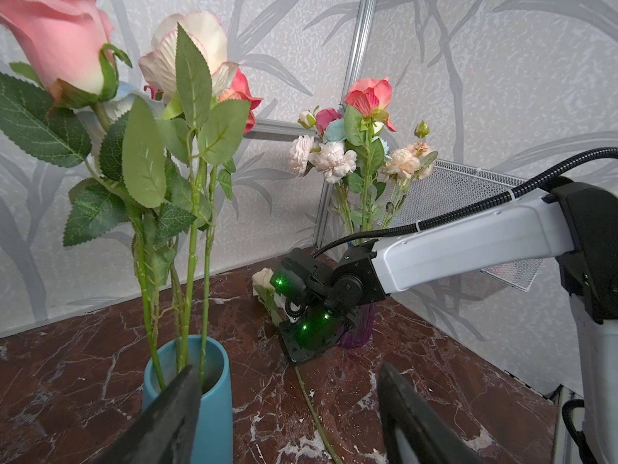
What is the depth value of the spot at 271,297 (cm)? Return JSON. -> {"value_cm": 61.7}
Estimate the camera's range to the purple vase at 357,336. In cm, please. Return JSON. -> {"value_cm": 56.8}
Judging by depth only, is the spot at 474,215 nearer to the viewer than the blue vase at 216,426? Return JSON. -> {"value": false}
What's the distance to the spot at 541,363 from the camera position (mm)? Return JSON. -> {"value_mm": 642}
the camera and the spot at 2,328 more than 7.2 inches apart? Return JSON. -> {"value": true}
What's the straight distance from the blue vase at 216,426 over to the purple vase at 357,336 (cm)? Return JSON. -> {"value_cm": 39.1}
